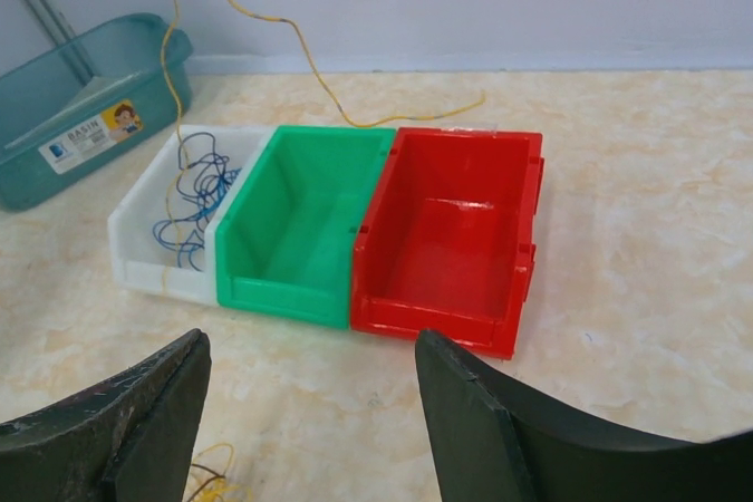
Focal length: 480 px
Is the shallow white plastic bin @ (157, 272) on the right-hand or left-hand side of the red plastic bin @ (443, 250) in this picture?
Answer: left
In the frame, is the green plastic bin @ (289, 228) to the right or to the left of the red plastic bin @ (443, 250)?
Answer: left
